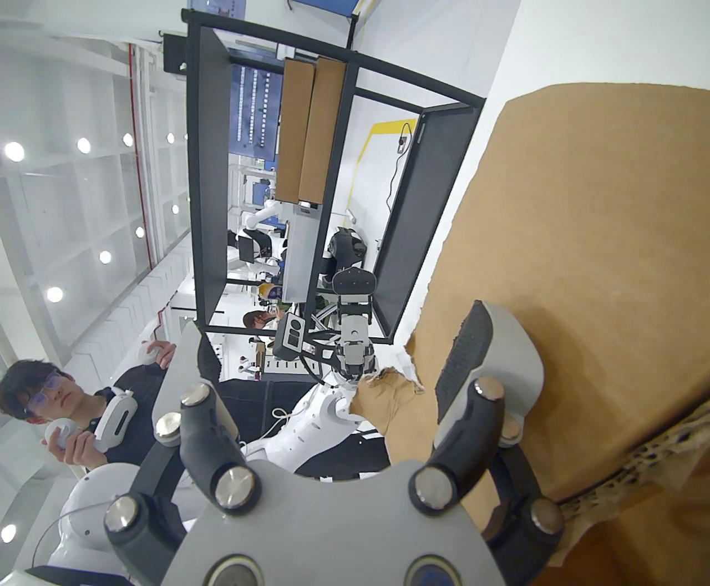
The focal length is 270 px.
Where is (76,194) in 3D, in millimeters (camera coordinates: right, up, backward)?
(-3794, 1388, -3514)

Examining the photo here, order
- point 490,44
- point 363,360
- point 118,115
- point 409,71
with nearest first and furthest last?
point 363,360 → point 409,71 → point 490,44 → point 118,115

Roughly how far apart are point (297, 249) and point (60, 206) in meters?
4.606

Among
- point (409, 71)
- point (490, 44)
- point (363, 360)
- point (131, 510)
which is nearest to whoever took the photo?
point (131, 510)

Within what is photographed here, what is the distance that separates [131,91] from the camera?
3858mm

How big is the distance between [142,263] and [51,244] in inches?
68.32

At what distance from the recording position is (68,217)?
11.347ft

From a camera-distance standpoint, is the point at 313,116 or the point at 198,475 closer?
the point at 198,475

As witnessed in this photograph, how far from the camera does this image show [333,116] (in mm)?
616

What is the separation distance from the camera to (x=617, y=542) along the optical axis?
16.3cm

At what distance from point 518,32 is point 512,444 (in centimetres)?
47.7

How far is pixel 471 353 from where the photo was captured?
8.8cm

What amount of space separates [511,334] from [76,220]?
210.13 inches

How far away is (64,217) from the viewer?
3.395 metres

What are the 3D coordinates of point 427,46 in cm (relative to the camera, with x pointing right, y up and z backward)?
(53.1, 164.4, -168.0)

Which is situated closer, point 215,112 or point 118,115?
point 215,112

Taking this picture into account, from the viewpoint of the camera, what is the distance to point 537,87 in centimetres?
28.4

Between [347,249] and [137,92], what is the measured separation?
180.54 inches

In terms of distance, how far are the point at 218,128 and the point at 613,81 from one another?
2.579ft

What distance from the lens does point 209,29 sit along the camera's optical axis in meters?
0.523

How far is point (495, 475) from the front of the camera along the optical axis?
77 mm

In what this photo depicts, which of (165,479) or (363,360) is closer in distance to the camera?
(165,479)

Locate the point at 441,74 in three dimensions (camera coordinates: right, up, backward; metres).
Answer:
(0.554, 1.296, -1.513)
